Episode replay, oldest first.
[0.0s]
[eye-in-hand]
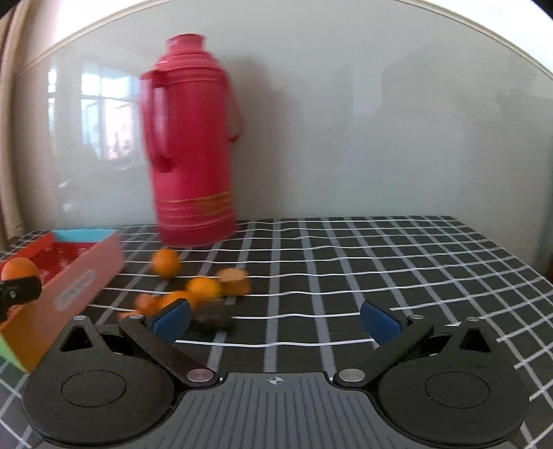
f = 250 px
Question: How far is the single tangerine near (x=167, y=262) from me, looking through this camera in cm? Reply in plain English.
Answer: I'd estimate 29.4 centimetres.

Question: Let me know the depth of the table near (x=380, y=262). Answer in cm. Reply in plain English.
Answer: Close to 33.3 centimetres.

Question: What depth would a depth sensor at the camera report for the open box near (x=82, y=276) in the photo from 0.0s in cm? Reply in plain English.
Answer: 23.8 centimetres, roughly.

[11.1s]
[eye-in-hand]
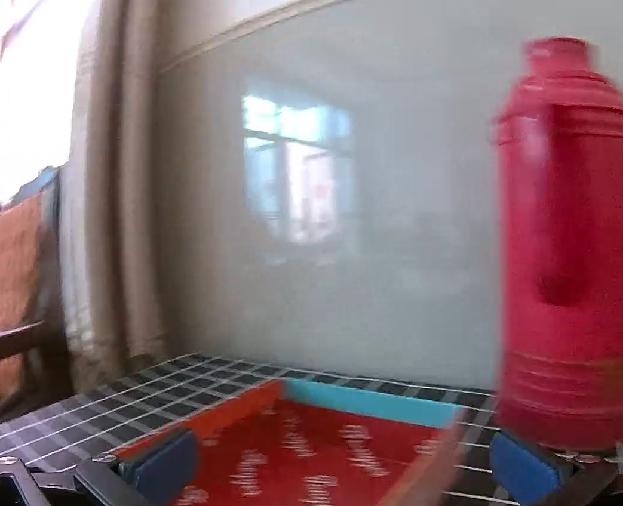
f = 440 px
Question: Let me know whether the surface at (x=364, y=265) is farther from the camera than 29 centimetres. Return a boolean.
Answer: True

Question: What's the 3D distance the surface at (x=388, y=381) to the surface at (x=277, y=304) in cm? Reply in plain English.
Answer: approx 21.1 centimetres

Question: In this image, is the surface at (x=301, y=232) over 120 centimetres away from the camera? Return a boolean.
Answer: False

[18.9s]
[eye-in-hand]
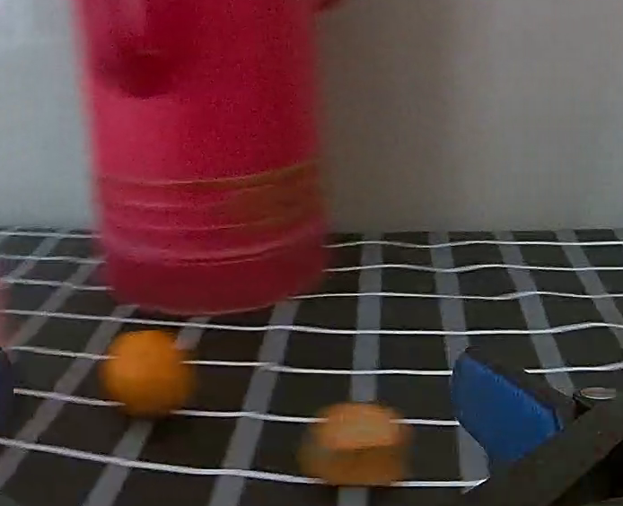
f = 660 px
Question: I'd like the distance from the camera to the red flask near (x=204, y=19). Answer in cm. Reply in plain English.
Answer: 31.5 centimetres, roughly.

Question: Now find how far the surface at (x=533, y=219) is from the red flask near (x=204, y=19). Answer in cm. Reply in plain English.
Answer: They're about 29.1 centimetres apart.

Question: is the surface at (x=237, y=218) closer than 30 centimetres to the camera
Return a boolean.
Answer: False

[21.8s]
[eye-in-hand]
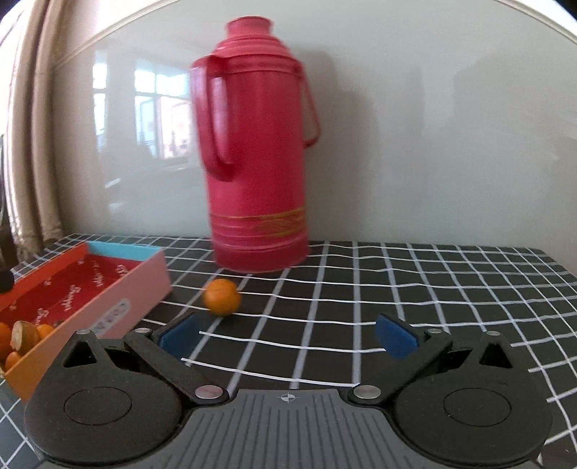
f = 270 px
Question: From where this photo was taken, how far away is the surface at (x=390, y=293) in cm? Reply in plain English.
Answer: Somewhere near 29.3 centimetres.

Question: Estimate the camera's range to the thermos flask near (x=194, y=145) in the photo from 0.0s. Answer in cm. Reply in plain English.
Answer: Roughly 35.2 centimetres.

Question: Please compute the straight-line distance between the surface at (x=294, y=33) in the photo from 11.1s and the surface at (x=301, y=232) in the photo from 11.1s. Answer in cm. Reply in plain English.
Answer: It's about 31.0 centimetres.

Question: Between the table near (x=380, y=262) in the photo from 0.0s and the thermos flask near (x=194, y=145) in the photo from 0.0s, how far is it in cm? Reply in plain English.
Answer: Approximately 31.4 centimetres.

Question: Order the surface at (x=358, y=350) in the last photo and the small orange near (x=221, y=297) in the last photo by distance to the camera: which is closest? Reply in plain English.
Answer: The surface at (x=358, y=350) in the last photo sits closer.

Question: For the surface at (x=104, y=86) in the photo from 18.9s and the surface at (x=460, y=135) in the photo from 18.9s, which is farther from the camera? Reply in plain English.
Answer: The surface at (x=460, y=135) in the photo from 18.9s is farther.

